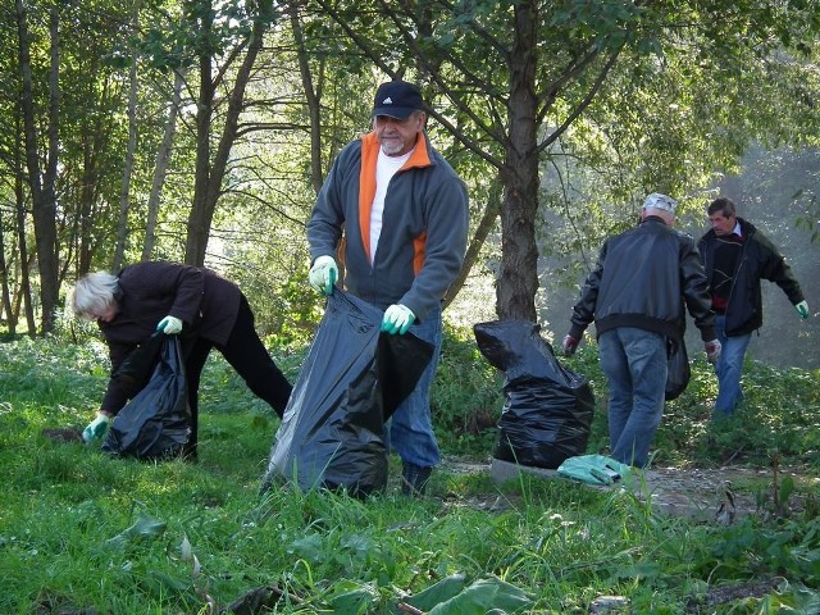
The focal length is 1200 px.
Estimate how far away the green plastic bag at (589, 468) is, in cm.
569.5
